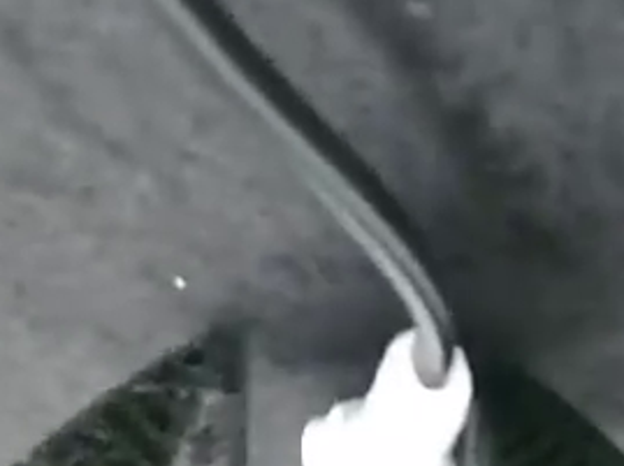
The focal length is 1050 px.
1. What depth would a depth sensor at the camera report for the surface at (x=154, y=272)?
4.4 inches.
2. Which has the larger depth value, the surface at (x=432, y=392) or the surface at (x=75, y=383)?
The surface at (x=75, y=383).
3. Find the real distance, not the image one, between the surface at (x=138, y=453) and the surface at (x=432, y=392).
1.2 inches.
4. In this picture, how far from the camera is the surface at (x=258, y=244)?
4.0 inches.
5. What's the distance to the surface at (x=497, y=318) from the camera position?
4.0 inches.
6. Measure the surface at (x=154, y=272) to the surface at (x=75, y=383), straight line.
1.5 inches.
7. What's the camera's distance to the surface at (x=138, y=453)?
4.3 inches.
